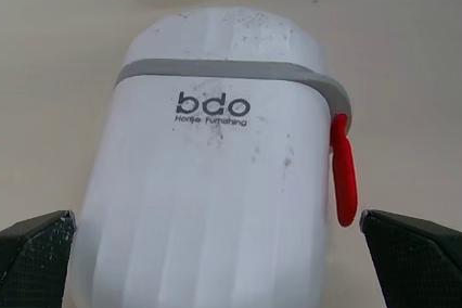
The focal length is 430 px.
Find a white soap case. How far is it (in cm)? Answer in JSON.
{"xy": [208, 235], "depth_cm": 9.2}
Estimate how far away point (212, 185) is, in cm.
9.8
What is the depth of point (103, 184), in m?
0.105
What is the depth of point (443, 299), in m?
0.072
